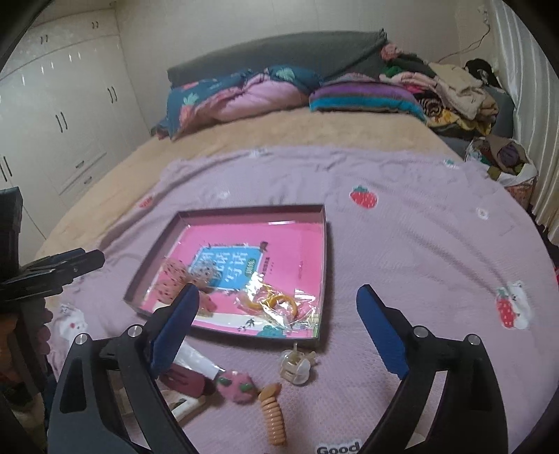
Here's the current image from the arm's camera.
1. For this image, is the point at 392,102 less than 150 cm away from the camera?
yes
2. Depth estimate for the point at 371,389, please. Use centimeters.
Roughly 16.4 cm.
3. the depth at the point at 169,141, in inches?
Somewhere near 47.6 in.
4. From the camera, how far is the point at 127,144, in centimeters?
Maybe 201.0 cm.
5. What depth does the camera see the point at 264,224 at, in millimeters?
Around 394 mm.
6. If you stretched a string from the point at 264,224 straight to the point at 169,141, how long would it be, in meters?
roughly 1.215 m
